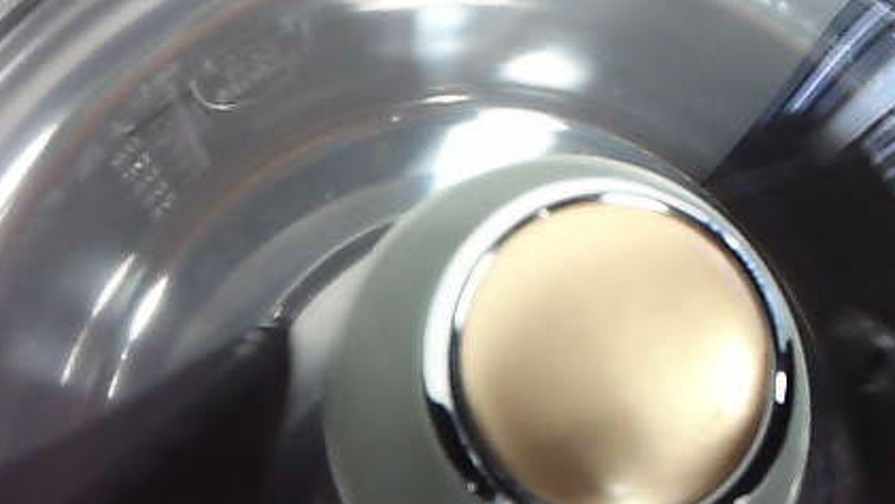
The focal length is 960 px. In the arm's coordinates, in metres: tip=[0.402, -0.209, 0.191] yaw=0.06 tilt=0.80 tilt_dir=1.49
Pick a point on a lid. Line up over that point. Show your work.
Lid: pixel (171, 154)
Spot straight below the gripper: (561, 345)
Offset right in the image ≈ -0.070 m
Offset up in the image ≈ 0.049 m
Image right, in the arm's axes = (cos(yaw), sin(yaw)) = (cos(0.06), sin(0.06)) = (0.998, 0.060)
Image up, in the arm's axes = (-sin(yaw), cos(yaw)) = (-0.060, 0.998)
Move = offset right × image right + offset up × image up = -0.070 × (0.998, 0.060) + 0.049 × (-0.060, 0.998) = (-0.073, 0.045) m
Goal = tip + move = (0.402, -0.209) + (-0.073, 0.045) = (0.329, -0.164) m
Distance to move = √((-0.073)² + 0.045²) = 0.086 m
Lined up already (within 0.02 m)? 0.086 ≥ 0.02, so no
